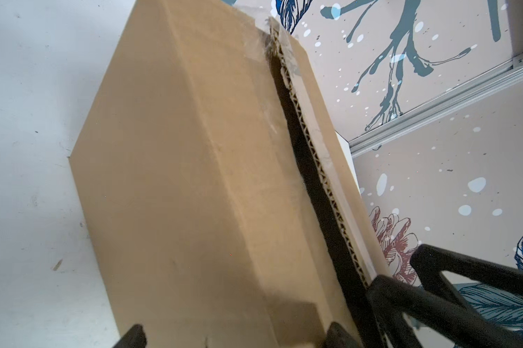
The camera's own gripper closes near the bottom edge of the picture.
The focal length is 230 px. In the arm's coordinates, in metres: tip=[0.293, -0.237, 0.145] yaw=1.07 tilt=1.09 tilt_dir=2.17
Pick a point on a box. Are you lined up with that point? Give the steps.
Box: at (217, 264)
Where the gripper would land if lowered straight down: (231, 334)
Error right in the image ≈ -0.012 m
Error up in the image ≈ 0.024 m
Image right, in the arm's axes = (cos(yaw), sin(yaw)) = (cos(1.07), sin(1.07)) = (0.480, 0.877)
Image up, in the arm's axes = (-sin(yaw), cos(yaw)) = (-0.877, 0.480)
Move = error right · image right + error up · image up = -0.012 · (0.480, 0.877) + 0.024 · (-0.877, 0.480) = (-0.027, 0.001) m
Goal = tip + move = (0.293, -0.237) + (-0.027, 0.001) = (0.266, -0.236) m
Distance to move = √((-0.027)² + 0.001²) = 0.027 m
Lined up (within 0.02 m)? 0.027 ≥ 0.02, so no
